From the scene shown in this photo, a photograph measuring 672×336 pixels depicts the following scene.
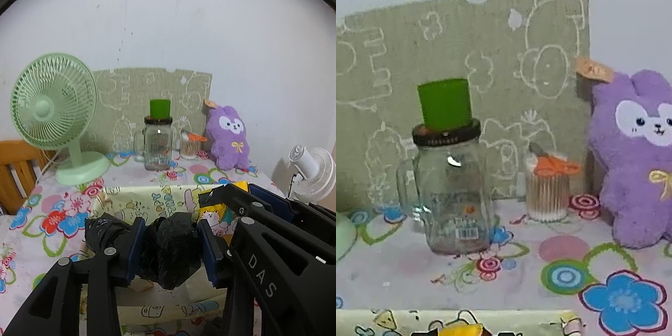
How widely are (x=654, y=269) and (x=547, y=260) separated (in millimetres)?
115

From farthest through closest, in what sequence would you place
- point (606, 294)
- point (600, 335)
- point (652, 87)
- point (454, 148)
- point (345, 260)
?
1. point (652, 87)
2. point (345, 260)
3. point (454, 148)
4. point (606, 294)
5. point (600, 335)

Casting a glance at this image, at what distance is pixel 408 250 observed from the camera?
1.442 feet

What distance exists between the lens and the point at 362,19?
46.6 cm

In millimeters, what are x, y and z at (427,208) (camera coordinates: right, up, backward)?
(-81, -43, -406)

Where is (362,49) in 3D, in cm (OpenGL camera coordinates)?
(-18.1, 16.4, -48.1)

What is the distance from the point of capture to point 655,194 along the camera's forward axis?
40.0 centimetres

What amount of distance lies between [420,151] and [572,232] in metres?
0.199

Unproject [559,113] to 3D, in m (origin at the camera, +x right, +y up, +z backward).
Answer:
(0.075, 0.075, -0.520)

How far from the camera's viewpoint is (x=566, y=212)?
498mm

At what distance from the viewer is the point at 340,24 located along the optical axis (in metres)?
0.466

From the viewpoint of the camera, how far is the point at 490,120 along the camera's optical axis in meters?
0.522

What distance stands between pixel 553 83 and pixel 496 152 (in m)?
0.121

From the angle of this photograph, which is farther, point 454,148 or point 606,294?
point 454,148

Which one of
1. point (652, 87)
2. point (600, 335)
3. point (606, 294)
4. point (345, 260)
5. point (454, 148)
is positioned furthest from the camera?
point (652, 87)

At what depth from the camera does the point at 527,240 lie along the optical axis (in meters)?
0.443

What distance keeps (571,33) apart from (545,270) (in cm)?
30.0

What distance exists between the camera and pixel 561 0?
0.468 m

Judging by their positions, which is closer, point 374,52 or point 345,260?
point 345,260

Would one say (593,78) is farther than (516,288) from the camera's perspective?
Yes

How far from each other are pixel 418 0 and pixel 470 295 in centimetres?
36.3

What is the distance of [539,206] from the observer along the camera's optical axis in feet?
1.568

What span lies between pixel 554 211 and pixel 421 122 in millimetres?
212
